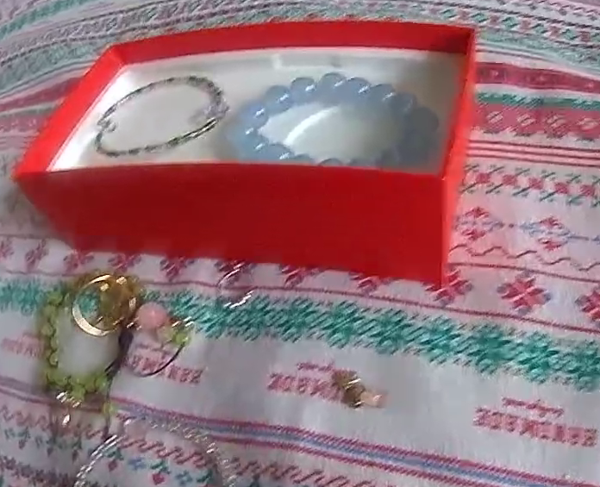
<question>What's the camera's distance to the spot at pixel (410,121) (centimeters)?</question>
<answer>19.1 cm</answer>
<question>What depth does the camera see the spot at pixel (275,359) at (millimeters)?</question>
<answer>187 mm</answer>
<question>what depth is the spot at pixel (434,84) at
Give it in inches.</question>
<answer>7.9 in</answer>
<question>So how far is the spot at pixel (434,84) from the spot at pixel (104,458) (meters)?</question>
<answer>0.189 m</answer>
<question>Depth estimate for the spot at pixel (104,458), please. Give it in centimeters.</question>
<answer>17.8 cm</answer>
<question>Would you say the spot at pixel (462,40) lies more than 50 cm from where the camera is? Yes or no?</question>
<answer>no</answer>
